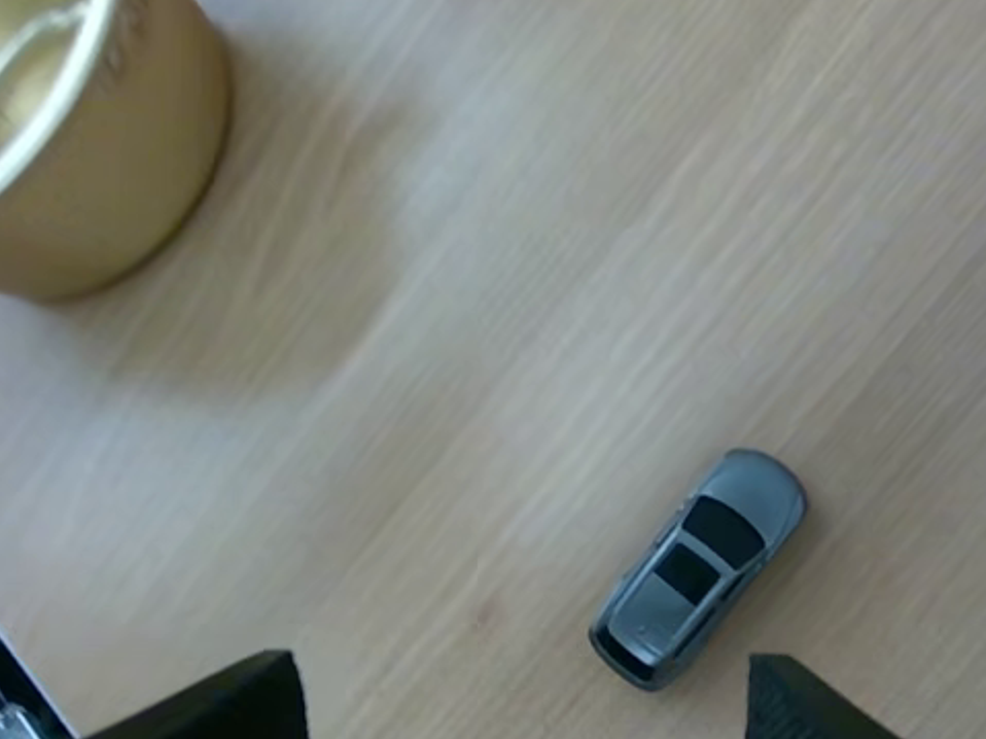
* **the car @ (698,565) est. width:** 2.5 centimetres.
* **the car @ (698,565) length:** 6.7 centimetres.
* **closer to viewer the car @ (698,565) vs the pot @ (79,132):** The car.
